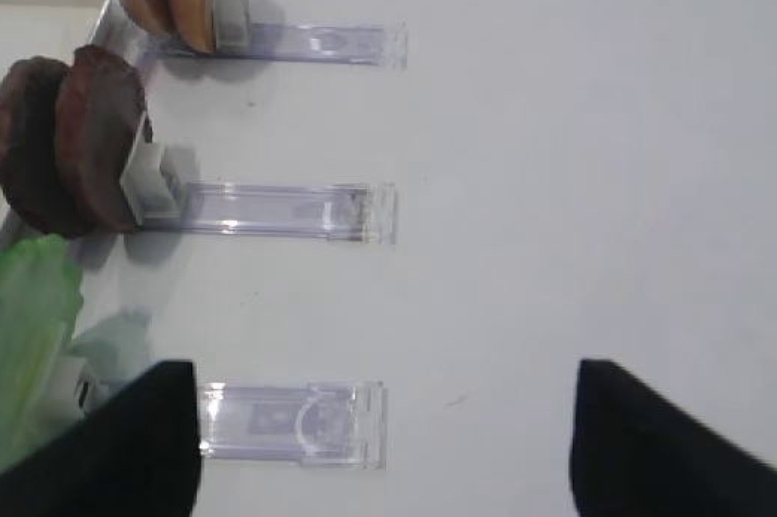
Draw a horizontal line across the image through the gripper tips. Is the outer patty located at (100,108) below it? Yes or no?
no
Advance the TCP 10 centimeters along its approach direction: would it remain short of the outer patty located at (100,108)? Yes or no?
yes
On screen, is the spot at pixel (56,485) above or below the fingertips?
below
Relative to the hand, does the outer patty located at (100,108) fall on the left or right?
left
